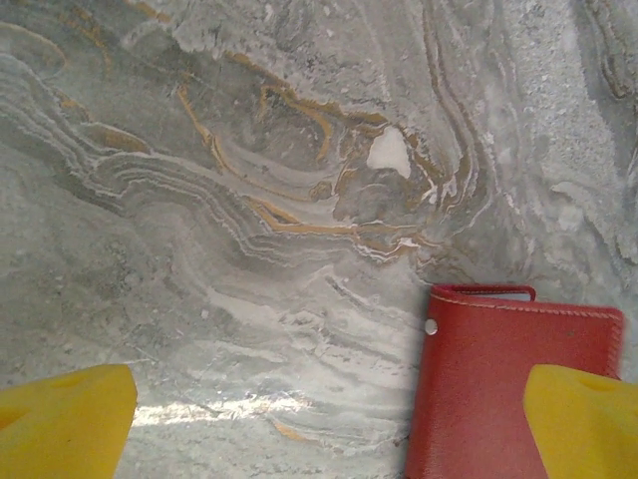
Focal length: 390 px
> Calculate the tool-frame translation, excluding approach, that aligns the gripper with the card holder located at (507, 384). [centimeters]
7.3 right, then 5.0 down
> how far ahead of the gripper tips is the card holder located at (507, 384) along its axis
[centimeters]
5.0
